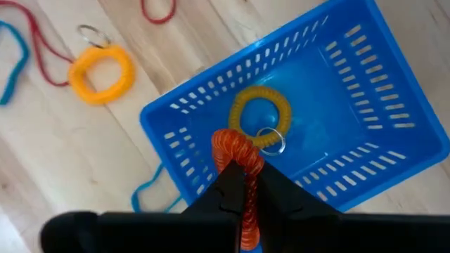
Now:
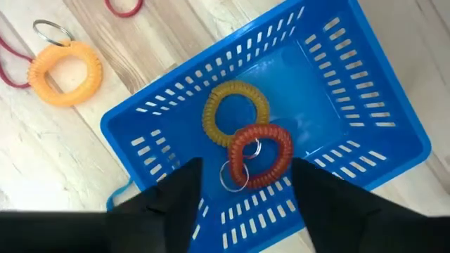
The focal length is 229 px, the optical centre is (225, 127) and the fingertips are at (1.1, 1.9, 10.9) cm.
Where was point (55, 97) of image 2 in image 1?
[90, 95]
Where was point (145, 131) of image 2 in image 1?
[175, 127]
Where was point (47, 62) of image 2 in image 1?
[86, 63]
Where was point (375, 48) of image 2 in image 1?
[395, 51]
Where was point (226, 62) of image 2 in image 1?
[253, 64]
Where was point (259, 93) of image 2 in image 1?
[281, 96]
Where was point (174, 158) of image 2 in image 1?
[198, 155]
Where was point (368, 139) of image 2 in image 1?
[387, 140]
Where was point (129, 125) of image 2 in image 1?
[163, 119]
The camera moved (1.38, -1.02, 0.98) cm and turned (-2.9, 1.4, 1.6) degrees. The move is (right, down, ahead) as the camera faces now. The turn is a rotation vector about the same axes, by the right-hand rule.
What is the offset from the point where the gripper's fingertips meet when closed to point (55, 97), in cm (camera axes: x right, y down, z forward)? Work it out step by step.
Same point in image 1: (90, 95)
Lens distortion: small
Corrected for the turn = (90, 95) rotated by (2.9, -1.4, -1.6) degrees = (80, 86)
Shift in x = 80 - 55 = 25 px
Pixels from centre = 80 - 225 = -145 px
Depth = (focal length × move right - pixels from centre × move ahead) / shift = (229 × 1.38 - (-145) × 0.98) / 25 = (316.02 - (-142.1)) / 25 = 458.12 / 25 = 18.3 cm
Right of the camera ≈ -13.7 cm
Down from the camera ≈ -2.5 cm
From the fingertips = (right, down, depth) - fingertips = (-13.7, -2.5, 18.3) - (1.1, 1.9, 10.9) = (-14.8, -4.4, 7.4) cm
Is that point where the fingertips would close? no
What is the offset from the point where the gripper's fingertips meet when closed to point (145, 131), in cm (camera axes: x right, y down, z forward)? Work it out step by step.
Same point in image 1: (175, 127)
Lens distortion: small
Corrected for the turn = (175, 127) rotated by (2.9, -1.4, -1.6) degrees = (169, 117)
Shift in x = 169 - 145 = 24 px
Pixels from centre = 169 - 225 = -56 px
Depth = (focal length × move right - pixels from centre × move ahead) / shift = (229 × 1.38 - (-56) × 0.98) / 24 = (316.02 - (-54.88)) / 24 = 370.9 / 24 = 15.5 cm
Right of the camera = (x - centre x) × depth / focal length = (145 - 225) × 15.5 / 229 = -5.4 cm
Down from the camera = (y - centre y) × depth / focal length = (131 - 127) × 15.5 / 229 = 0.3 cm
From the fingertips = (right, down, depth) - fingertips = (-5.4, 0.3, 15.5) - (1.1, 1.9, 10.9) = (-6.5, -1.6, 4.6) cm
Is that point where the fingertips would close? no
